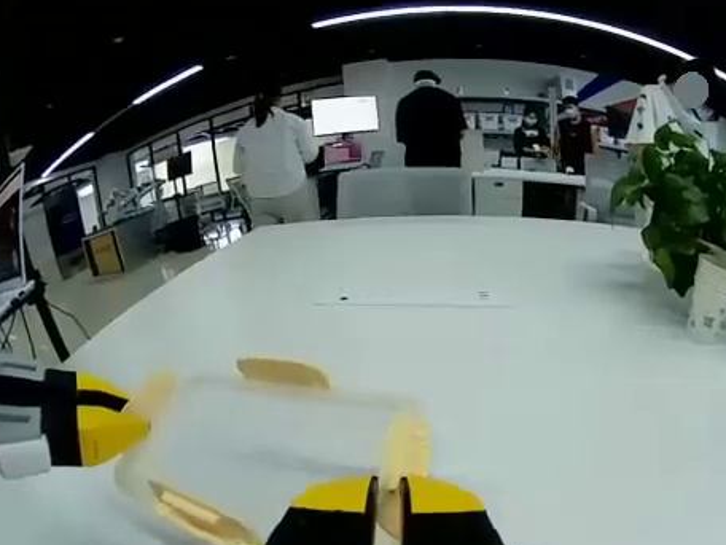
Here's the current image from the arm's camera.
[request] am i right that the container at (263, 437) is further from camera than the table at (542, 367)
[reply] No
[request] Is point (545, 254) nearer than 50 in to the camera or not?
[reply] Yes
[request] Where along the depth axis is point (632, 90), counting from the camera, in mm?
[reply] 2659
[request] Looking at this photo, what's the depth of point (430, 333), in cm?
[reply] 39.7
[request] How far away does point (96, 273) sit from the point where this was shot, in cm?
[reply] 382.0
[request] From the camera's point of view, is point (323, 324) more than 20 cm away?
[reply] Yes
